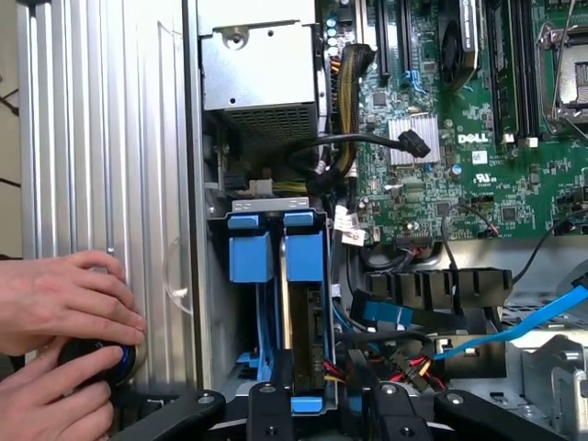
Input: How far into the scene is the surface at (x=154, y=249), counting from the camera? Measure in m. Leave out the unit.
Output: 0.382
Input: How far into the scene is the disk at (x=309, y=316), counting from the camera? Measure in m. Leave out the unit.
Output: 0.209
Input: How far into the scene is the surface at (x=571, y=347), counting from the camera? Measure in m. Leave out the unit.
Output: 0.192
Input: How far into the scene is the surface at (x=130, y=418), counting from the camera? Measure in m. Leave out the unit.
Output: 0.342
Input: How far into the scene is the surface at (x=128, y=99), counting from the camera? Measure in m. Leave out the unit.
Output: 0.389
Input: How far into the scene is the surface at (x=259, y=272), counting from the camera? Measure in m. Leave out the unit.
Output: 0.207
